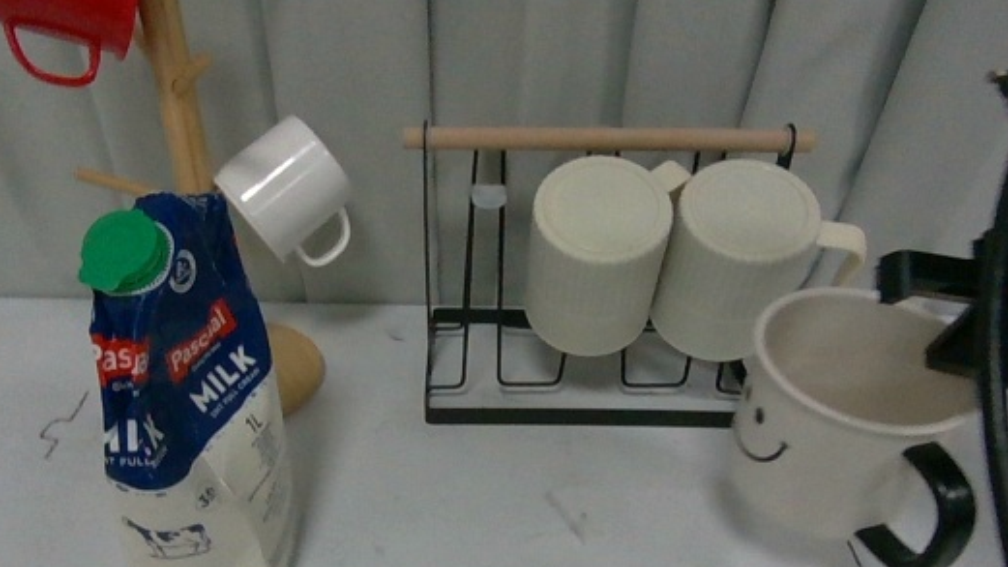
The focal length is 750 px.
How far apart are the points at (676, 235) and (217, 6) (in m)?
0.310
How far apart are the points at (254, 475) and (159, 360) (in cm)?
7.6
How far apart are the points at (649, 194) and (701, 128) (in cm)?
11.7
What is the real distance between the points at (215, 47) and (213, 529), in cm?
29.1
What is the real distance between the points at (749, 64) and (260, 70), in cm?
32.2
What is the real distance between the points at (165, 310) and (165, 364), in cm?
3.3
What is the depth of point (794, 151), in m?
0.458
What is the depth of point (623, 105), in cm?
51.0
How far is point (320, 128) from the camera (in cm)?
49.3
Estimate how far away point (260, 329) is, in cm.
37.9
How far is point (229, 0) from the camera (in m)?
0.467
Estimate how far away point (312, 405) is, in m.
0.529
